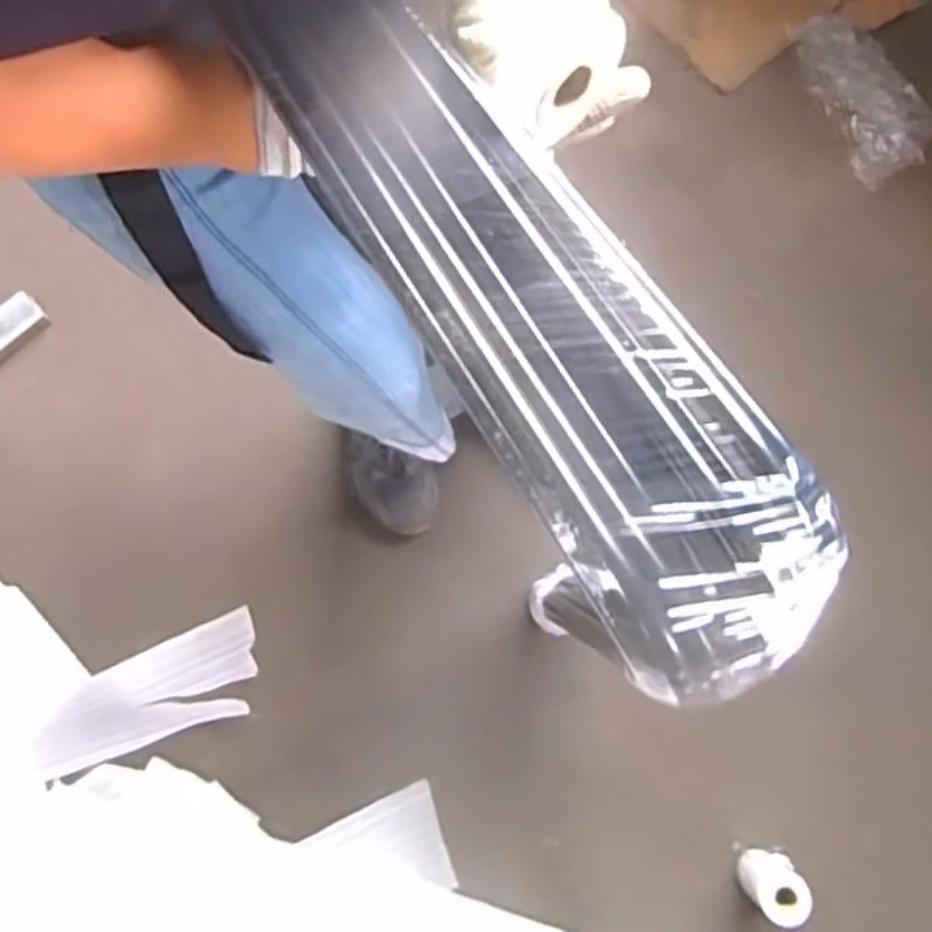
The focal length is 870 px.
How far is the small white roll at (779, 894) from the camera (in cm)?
95.4
